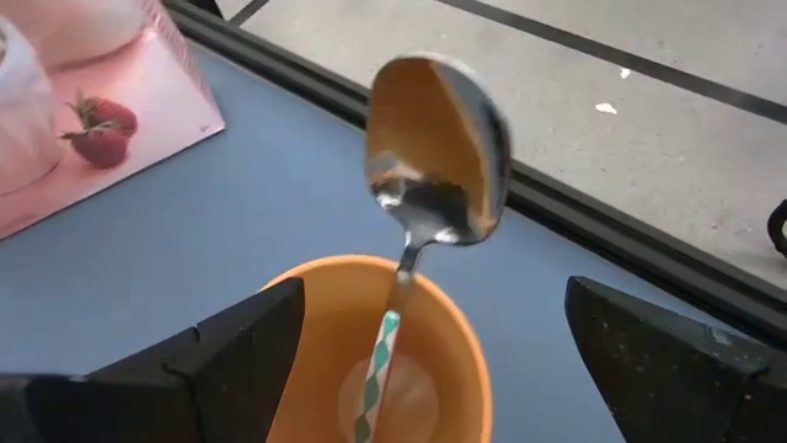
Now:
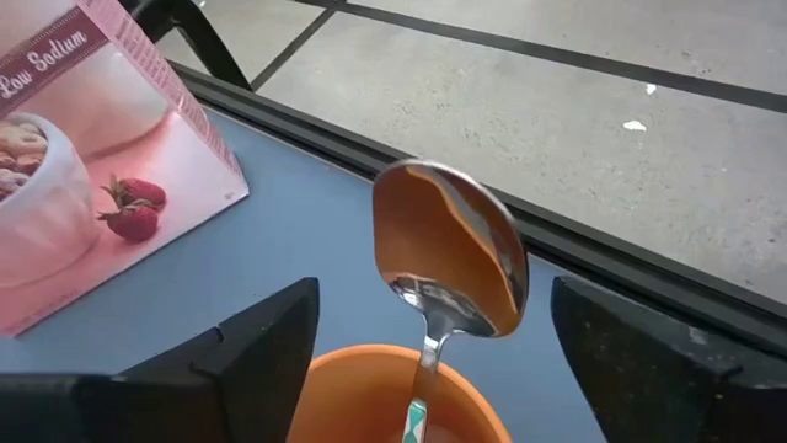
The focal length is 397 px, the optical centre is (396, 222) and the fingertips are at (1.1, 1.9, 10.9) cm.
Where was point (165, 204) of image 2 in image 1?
[135, 130]
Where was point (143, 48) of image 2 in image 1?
out of view
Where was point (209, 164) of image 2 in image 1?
[184, 92]
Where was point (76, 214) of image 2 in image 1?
[37, 131]
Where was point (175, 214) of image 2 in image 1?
[145, 142]
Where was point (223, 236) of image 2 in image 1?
[194, 170]
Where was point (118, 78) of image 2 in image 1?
out of view
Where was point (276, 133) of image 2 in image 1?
[257, 70]
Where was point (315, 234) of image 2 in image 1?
[292, 174]
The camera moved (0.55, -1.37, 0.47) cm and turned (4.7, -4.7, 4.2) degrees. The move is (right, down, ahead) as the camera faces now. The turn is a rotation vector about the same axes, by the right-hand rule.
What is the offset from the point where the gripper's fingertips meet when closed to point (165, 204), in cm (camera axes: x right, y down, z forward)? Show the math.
In image 1: (135, 130)
Lens distortion: small
With the camera's turn undone = (135, 130) rotated by (-4.7, 4.7, -4.2) degrees = (178, 184)
Shift in y = 184 - 204 = -20 px
Pixels from centre = 184 - 222 = -38 px
Depth = (focal length * move down - pixels from centre * move ahead) / shift = (397 * (-1.37) - (-38) * 0.47) / (-20) = (-543.89 - (-17.86)) / (-20) = -526.03 / (-20) = 26.3 cm
Right of the camera ≈ -15.5 cm
Down from the camera ≈ -1.2 cm
From the fingertips = (right, down, depth) - fingertips = (-15.5, -1.2, 26.3) - (1.1, 1.9, 10.9) = (-16.6, -3.1, 15.4) cm
Between the fingers? no
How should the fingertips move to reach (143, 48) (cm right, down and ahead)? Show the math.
In image 1: out of view, so can't triangulate
Depth ≈ 20.7 cm
Right of the camera ≈ -13.4 cm
Down from the camera ≈ -9.2 cm
From the fingertips = (right, down, depth) - fingertips = (-13.4, -9.2, 20.7) - (1.1, 1.9, 10.9) = (-14.5, -11.1, 9.8) cm
Between the fingers? no
